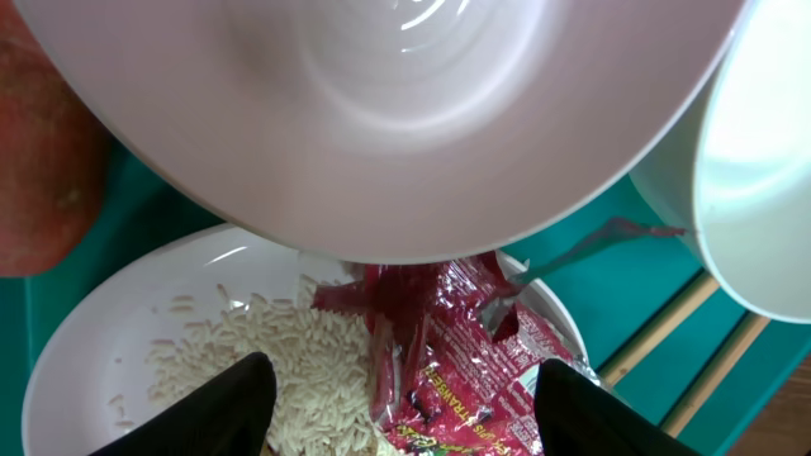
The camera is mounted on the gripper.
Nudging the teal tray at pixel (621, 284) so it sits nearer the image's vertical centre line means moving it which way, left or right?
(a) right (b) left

(b)

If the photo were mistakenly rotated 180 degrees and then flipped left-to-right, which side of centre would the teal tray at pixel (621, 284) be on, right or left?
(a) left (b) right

(b)

